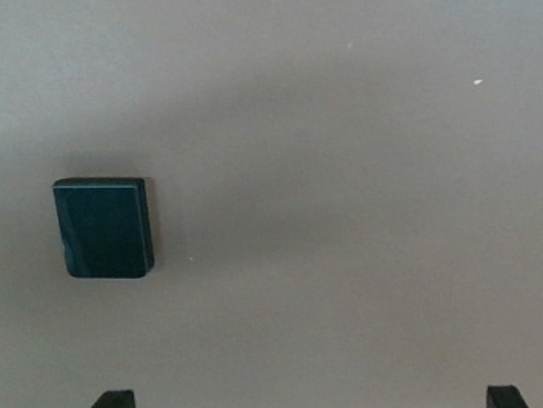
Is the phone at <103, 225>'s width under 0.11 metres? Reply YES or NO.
YES
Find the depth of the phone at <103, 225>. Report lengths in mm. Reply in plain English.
From the lens, the phone at <103, 225> is about 483 millimetres away.
